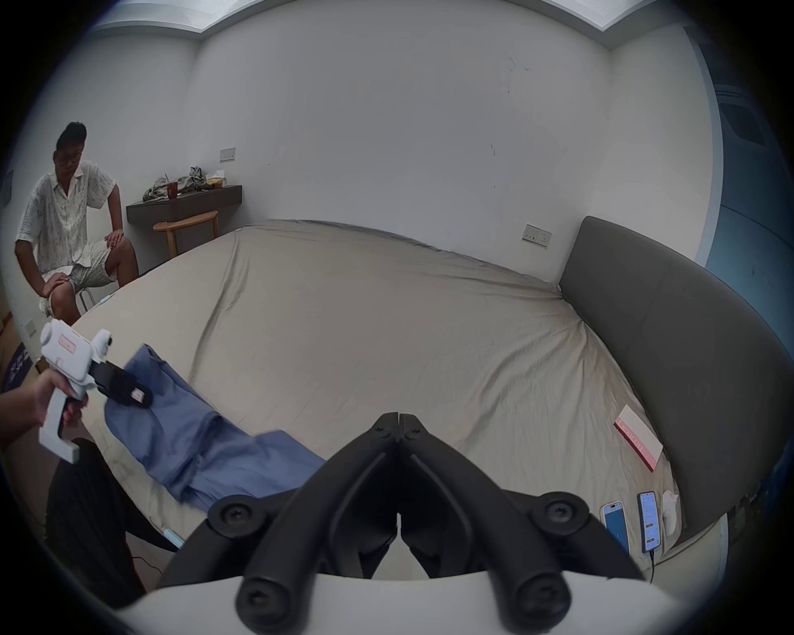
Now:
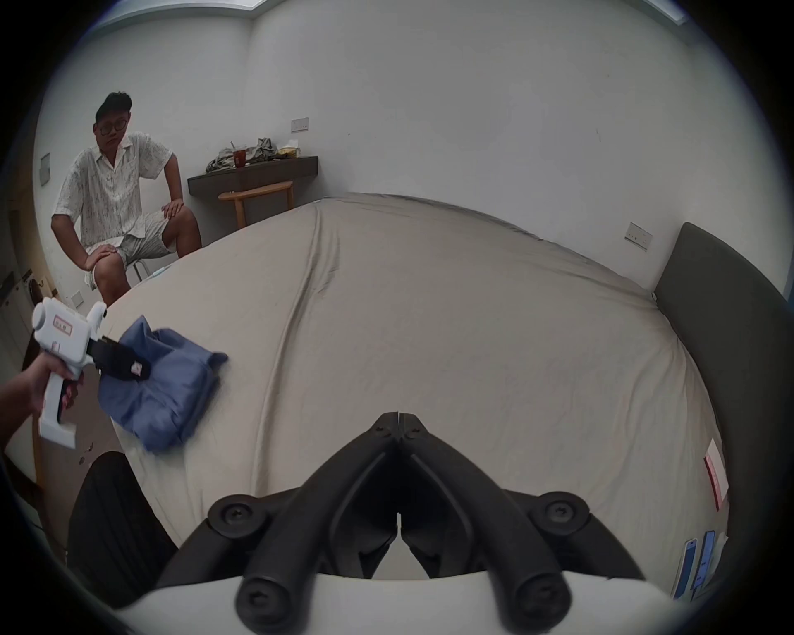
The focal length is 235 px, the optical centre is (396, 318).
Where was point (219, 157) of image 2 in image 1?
[155, 186]
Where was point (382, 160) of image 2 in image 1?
[296, 188]
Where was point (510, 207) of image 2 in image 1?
[409, 224]
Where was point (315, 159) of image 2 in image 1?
[240, 188]
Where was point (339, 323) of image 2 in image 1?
[238, 331]
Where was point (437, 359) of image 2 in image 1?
[303, 351]
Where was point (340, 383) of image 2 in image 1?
[233, 370]
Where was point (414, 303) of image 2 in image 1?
[296, 312]
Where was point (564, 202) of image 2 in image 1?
[459, 214]
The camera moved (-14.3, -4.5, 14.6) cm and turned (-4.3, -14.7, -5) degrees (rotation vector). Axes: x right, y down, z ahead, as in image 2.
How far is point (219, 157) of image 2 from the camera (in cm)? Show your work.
Match in image 1: (155, 186)
Lens distortion: too large to triangulate
Depth ≈ 106.8 cm
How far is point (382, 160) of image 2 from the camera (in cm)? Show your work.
Match in image 1: (296, 188)
Lens distortion: too large to triangulate
Depth ≈ 118.6 cm
